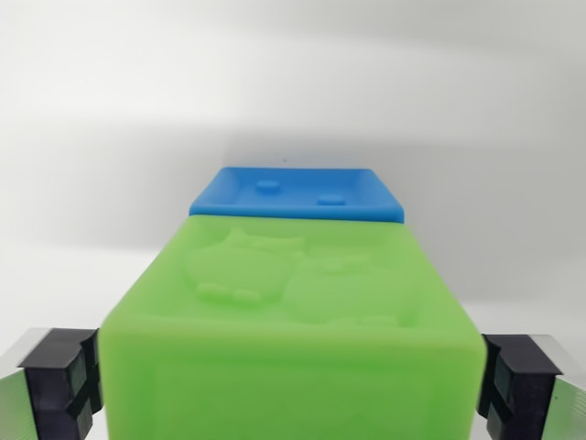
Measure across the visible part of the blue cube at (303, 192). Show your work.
True size ≈ 5.2 cm
Edge pixels: (205, 189), (392, 196)
Size in the image = sqrt((392 - 205)^2 + (196 - 189)^2) = 187 px
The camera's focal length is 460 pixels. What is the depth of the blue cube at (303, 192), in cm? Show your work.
Depth = focal length * true size / size in the image = 460 * 5.2 / 187 = 12.8 cm
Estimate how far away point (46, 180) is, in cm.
16.4
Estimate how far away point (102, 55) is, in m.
0.152
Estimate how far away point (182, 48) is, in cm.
15.1
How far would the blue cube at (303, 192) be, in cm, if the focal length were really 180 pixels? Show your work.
Depth = focal length * true size / size in the image = 180 * 5.2 / 187 = 5.0 cm
